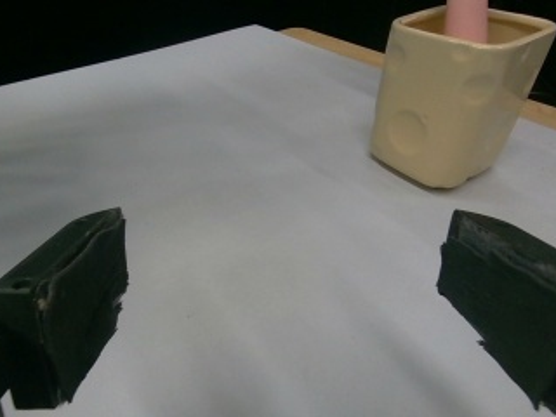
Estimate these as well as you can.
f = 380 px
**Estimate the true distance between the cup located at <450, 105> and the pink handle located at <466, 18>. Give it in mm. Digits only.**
80

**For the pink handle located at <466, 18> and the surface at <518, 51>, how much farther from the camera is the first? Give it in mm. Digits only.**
47

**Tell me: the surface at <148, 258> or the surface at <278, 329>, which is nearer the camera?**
surface at <278, 329>

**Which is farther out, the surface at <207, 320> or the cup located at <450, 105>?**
cup located at <450, 105>

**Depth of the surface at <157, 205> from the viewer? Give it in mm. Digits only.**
282

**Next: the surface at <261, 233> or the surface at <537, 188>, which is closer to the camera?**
surface at <261, 233>

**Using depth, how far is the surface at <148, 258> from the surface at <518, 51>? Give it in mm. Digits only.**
258

